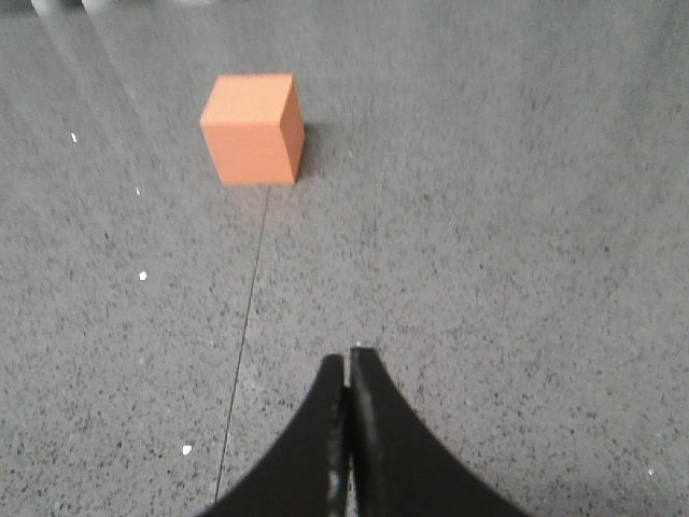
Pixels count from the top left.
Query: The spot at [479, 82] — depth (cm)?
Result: 48.7
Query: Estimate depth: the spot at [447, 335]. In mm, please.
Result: 327
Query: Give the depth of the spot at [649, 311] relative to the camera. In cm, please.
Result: 32.5
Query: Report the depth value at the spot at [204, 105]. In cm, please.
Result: 50.5
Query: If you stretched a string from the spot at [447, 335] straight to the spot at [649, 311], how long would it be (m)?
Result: 0.123
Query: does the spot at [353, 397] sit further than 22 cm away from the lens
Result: no
